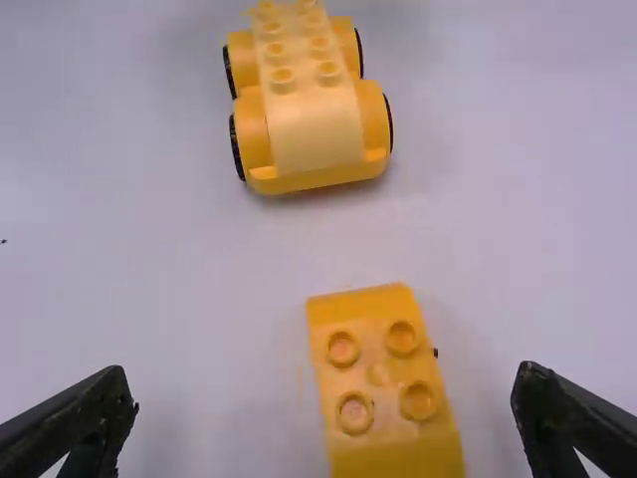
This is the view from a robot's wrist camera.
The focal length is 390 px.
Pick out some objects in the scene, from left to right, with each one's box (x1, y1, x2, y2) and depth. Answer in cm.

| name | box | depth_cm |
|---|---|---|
| yellow toy brick | [224, 0, 393, 194] | 13.1 |
| yellow toy brick | [307, 284, 464, 478] | 9.2 |

